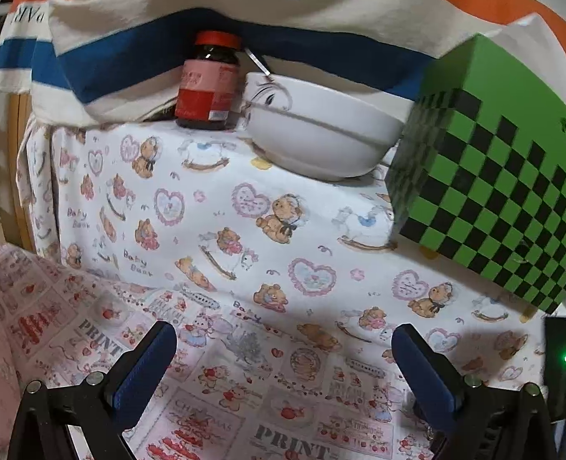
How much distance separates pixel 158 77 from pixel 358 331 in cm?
30.4

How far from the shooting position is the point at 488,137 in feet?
0.32

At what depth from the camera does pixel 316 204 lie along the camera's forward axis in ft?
0.56

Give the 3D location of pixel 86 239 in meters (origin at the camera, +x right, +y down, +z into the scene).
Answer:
(-0.258, 0.007, 0.264)

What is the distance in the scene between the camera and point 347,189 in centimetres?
17.6

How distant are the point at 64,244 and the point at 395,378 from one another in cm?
42.9

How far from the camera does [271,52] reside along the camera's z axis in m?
0.22

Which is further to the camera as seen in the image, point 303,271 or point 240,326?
point 240,326

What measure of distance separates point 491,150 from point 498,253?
0.06 metres

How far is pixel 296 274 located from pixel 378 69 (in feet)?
0.74

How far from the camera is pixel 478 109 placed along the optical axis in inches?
3.65

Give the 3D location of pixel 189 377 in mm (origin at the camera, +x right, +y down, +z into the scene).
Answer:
(-70, 108, 159)

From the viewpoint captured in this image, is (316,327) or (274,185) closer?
(274,185)

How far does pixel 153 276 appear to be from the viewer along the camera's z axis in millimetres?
242

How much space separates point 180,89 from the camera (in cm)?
20.8

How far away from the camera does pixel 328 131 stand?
0.14 m

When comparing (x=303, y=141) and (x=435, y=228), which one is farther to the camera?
(x=303, y=141)

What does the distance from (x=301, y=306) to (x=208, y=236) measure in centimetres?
9.6

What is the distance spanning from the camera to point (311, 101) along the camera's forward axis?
0.13 meters

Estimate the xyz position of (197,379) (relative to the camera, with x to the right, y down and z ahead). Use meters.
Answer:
(-0.064, 0.110, 0.159)

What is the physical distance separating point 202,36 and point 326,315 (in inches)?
10.87
